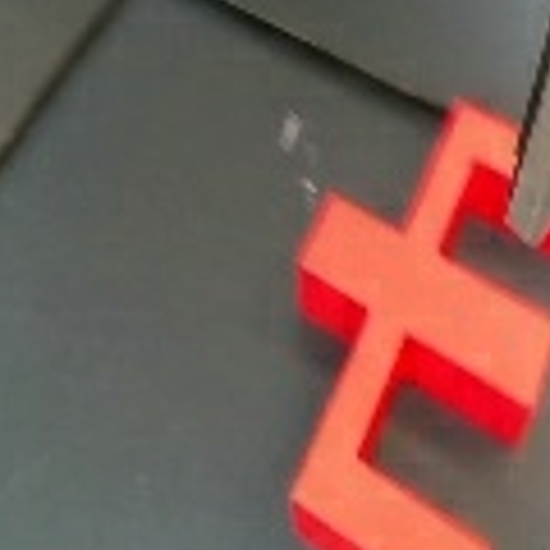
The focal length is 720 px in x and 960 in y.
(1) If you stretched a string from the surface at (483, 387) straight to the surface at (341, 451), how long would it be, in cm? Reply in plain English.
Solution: Between the surface at (483, 387) and the surface at (341, 451), the distance is 5.8 centimetres.
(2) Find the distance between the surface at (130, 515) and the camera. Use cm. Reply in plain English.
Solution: The estimated depth of the surface at (130, 515) from the camera is 28.8 centimetres.
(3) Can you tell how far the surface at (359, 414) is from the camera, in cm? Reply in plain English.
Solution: The image puts the surface at (359, 414) at a depth of 26.6 centimetres.
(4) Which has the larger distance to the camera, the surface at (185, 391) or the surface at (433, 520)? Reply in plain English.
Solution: Looking at the surface at (185, 391) and the surface at (433, 520), the one further back is the surface at (185, 391).
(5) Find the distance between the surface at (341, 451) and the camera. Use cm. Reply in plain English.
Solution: The estimated depth of the surface at (341, 451) from the camera is 26.1 centimetres.
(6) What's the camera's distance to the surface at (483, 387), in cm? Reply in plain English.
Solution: Seen from the camera, the surface at (483, 387) lies at a depth of 27.2 centimetres.
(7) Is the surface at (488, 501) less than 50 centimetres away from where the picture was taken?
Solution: Yep.
